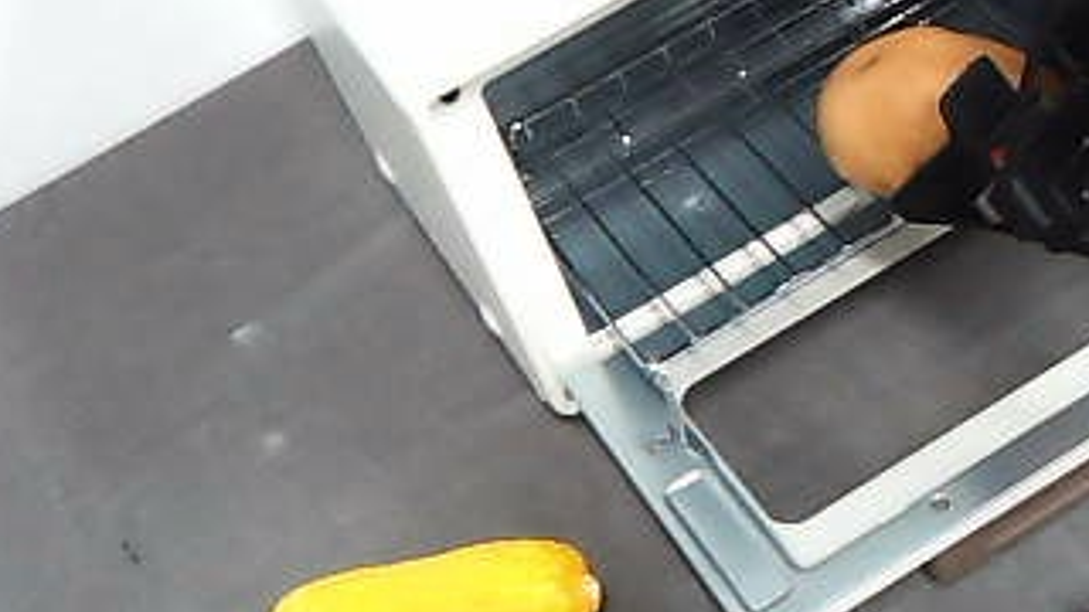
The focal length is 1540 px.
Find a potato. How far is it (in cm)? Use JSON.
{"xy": [879, 107], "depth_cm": 53.9}
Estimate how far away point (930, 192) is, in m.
0.547
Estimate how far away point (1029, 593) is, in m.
0.564
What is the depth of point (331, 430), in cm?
69.2
